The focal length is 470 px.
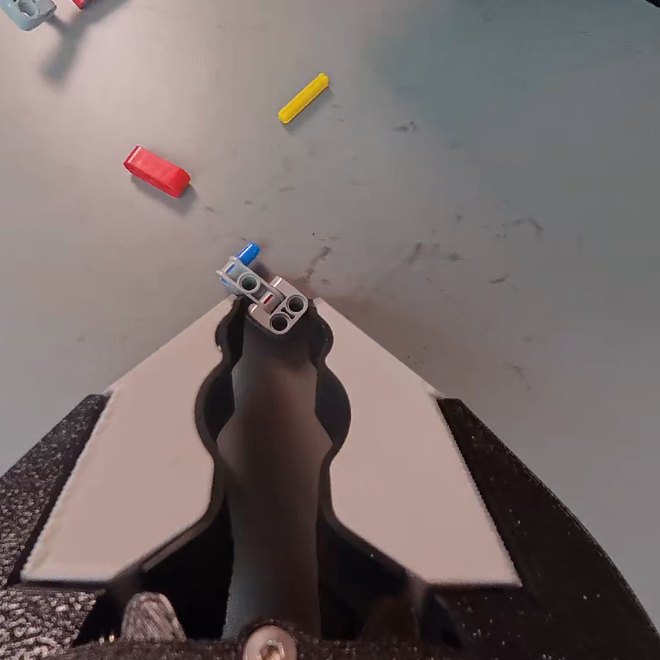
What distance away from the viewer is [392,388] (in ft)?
0.329

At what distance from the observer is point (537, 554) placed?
0.069m

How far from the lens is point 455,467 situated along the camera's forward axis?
82 mm

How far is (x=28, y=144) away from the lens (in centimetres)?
16.7

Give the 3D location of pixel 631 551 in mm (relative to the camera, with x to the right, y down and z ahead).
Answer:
(85, 64, 143)

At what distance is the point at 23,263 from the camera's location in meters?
0.154

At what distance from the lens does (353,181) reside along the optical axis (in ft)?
0.561

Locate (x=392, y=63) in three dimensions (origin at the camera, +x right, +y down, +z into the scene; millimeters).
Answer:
(22, -99, 185)

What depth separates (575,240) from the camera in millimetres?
170

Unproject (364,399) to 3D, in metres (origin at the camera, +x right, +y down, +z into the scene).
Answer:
(0.006, 0.015, 0.096)

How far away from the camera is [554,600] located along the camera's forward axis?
63 millimetres

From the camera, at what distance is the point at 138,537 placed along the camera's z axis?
0.064m
